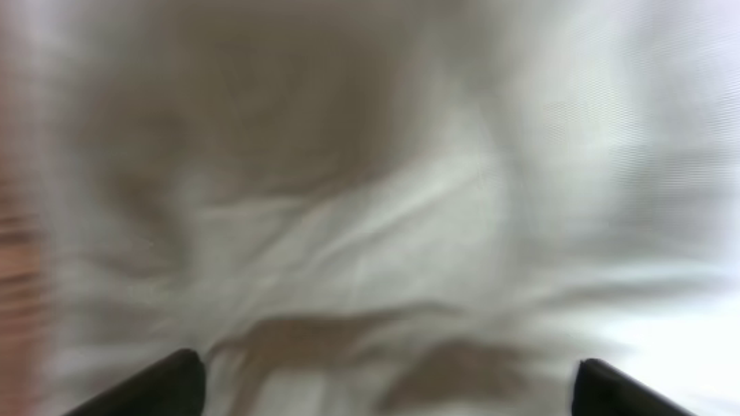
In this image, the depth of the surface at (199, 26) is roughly 0.100 meters.
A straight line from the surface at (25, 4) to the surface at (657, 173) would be 0.152 meters long.
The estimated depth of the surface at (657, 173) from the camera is 0.111 meters.
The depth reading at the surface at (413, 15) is 0.098 meters.
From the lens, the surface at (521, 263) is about 0.122 meters away.
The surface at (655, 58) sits 0.099 meters from the camera.
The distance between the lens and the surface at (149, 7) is 0.098 meters.
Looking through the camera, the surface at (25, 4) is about 0.099 meters away.
